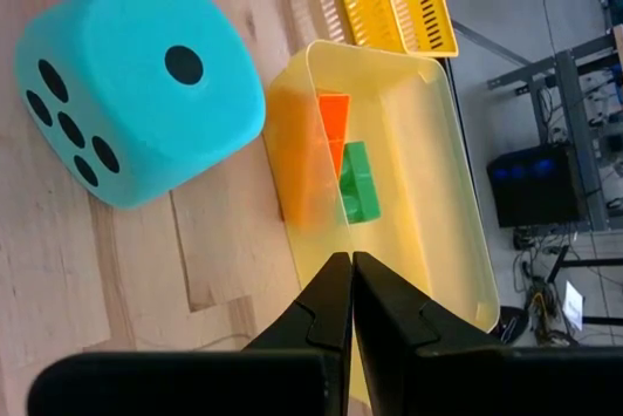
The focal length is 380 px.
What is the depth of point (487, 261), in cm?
36.4
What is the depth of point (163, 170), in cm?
15.4
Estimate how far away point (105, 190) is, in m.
0.178
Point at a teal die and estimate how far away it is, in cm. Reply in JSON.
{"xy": [141, 87], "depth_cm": 14.7}
